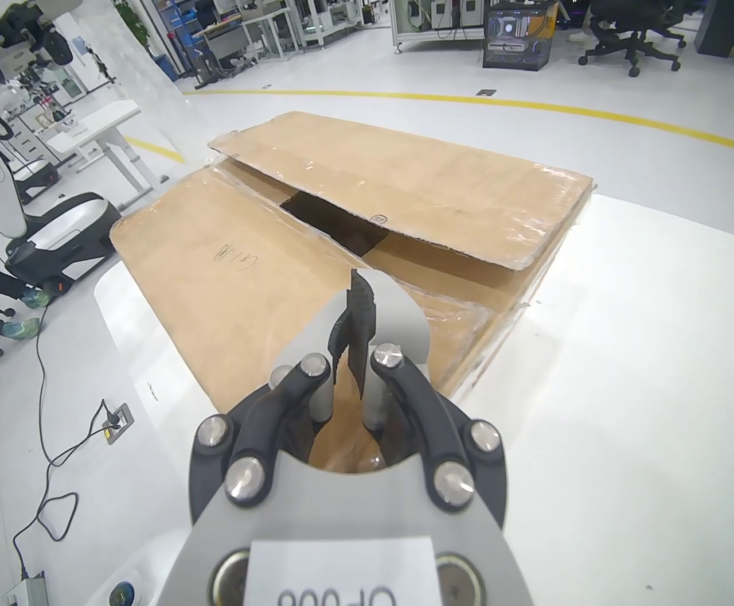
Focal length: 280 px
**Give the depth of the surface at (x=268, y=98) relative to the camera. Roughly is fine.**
302 centimeters

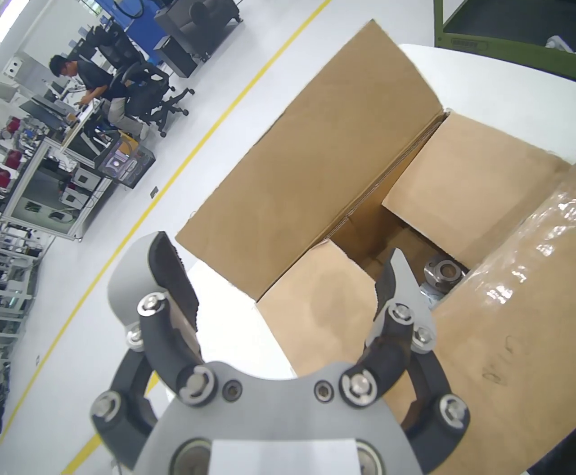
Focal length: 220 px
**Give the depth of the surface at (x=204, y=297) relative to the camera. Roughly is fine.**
52 centimeters

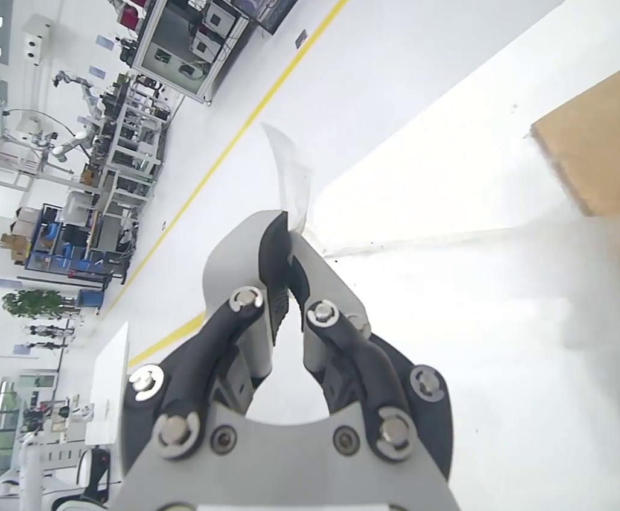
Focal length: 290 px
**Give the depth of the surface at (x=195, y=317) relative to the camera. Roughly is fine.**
231 centimeters

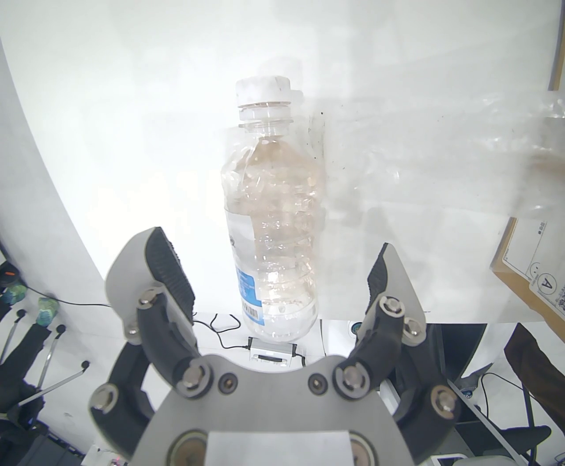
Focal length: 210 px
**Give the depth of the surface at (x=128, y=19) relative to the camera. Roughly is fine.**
12 centimeters

